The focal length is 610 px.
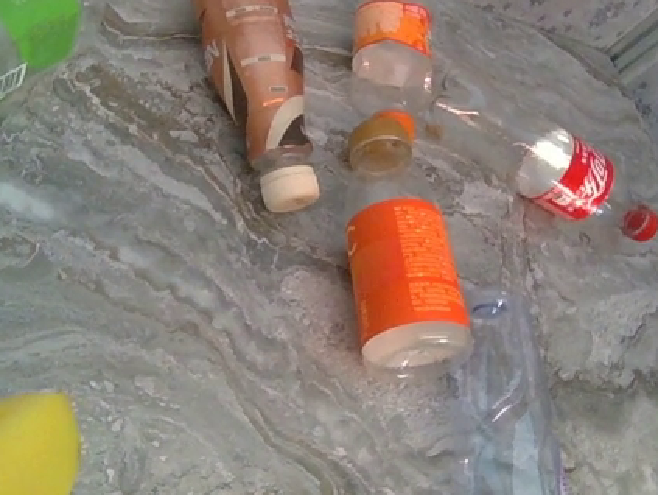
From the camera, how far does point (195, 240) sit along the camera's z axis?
1.069ft

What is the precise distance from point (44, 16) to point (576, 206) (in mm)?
387

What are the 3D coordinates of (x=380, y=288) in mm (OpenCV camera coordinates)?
(27, 21, 317)

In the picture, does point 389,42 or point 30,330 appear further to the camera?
point 389,42

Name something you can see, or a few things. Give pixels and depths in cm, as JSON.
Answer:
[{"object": "orange label", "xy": [392, 41], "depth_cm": 41.9}]

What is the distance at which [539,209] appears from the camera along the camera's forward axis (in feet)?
1.655

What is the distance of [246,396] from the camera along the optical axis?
304mm

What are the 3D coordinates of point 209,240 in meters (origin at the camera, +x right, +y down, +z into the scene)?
(-0.063, -0.004, 0.330)

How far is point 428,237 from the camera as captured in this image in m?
0.329

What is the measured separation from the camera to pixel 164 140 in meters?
0.343

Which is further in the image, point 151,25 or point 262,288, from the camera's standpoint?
point 151,25

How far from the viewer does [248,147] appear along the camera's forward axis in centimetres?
35.3

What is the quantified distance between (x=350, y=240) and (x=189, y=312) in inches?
3.84

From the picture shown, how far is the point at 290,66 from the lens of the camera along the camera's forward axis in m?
0.348

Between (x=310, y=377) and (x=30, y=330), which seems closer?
(x=30, y=330)

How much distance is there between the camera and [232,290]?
32.5 cm

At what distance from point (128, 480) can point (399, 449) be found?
5.54 inches

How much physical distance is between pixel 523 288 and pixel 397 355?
173mm
